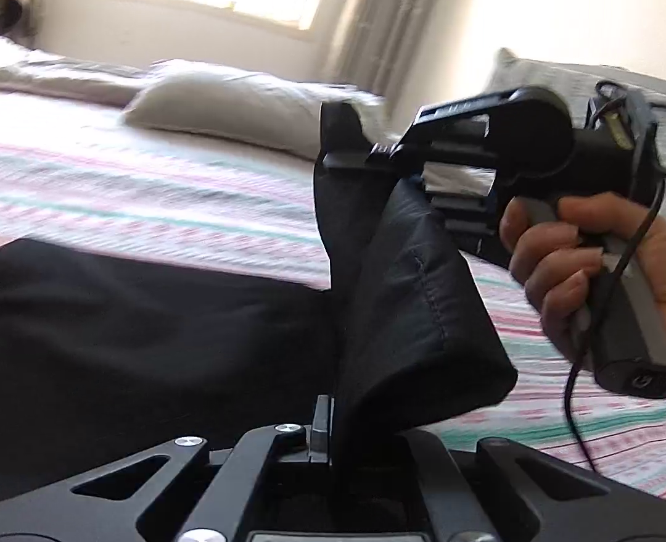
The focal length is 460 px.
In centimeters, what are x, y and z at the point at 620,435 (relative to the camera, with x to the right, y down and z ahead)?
(26.6, 14.8, 34.3)

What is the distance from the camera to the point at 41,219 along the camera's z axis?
0.37 m

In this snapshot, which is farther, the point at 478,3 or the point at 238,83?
the point at 478,3

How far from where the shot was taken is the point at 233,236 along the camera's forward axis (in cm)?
48.3

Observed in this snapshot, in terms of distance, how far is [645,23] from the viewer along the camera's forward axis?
124.9cm

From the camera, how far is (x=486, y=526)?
0.197ft

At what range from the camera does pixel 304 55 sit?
2492mm

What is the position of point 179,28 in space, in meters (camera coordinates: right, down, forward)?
(-0.841, -1.348, 2.173)

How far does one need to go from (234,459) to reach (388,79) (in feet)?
9.38

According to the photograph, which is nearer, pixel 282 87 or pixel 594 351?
pixel 594 351

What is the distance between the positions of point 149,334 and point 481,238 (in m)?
0.21

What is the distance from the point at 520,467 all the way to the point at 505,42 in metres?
2.38

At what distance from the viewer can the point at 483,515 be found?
0.06 meters

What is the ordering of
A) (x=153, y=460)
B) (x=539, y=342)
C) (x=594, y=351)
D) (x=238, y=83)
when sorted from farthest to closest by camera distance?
1. (x=238, y=83)
2. (x=539, y=342)
3. (x=594, y=351)
4. (x=153, y=460)

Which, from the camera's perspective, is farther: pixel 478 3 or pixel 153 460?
pixel 478 3

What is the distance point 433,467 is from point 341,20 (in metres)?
2.83

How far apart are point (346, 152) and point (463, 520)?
24.6cm

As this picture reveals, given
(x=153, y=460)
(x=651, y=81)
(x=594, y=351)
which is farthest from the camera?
(x=651, y=81)

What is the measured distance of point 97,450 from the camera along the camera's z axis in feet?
0.58

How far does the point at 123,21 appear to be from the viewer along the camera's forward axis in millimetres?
2034

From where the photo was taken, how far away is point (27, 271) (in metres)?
0.27

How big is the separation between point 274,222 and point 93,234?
0.24 metres

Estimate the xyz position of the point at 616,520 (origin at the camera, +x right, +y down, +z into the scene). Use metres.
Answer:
(0.046, 0.039, 0.055)
